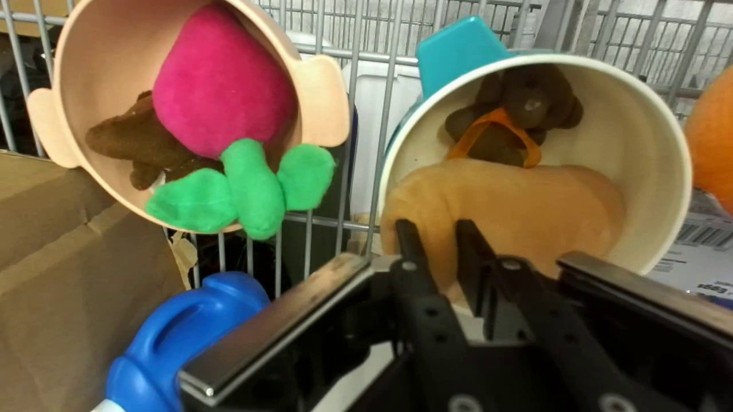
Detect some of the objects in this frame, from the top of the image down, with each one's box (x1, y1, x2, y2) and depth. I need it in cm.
- magenta plush beet: [147, 4, 335, 239]; 18.1 cm
- teal and white pot: [377, 17, 692, 274]; 17.2 cm
- brown plush toy: [445, 64, 584, 167]; 18.3 cm
- brown plush toy: [85, 91, 223, 190]; 19.8 cm
- cardboard box: [0, 153, 183, 412]; 21.7 cm
- blue plastic bottle: [93, 272, 269, 412]; 21.5 cm

